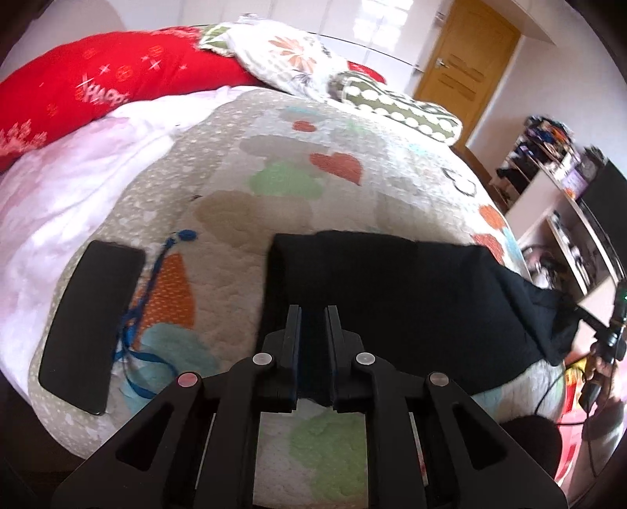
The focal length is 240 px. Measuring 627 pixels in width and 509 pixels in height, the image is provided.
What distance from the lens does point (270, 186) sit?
298mm

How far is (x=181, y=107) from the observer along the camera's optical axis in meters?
0.399

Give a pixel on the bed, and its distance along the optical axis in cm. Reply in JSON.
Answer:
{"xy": [274, 165], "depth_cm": 33.0}

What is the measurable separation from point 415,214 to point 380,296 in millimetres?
192

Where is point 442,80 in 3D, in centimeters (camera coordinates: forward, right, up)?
(191.3, 151.1, 201.3)

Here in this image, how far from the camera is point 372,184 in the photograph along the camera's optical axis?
35.8cm

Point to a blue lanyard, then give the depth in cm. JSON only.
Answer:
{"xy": [139, 309], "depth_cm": 16.2}

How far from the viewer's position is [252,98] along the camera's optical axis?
0.480m

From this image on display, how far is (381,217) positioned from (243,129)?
28.5 cm

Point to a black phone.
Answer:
[90, 320]

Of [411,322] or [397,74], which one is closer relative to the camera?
[411,322]

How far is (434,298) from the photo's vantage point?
0.219m

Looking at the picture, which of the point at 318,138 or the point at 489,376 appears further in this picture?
the point at 318,138

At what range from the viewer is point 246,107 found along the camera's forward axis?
438 mm

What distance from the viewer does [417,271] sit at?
229mm

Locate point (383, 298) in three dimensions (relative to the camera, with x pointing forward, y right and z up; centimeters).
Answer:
(20.4, 6.5, -3.7)

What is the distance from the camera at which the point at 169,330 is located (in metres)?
0.161

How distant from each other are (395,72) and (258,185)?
2097 millimetres

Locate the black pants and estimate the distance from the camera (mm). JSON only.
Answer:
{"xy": [392, 285], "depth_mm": 212}

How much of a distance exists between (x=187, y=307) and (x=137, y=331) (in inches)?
1.94

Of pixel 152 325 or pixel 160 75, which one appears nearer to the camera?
pixel 152 325
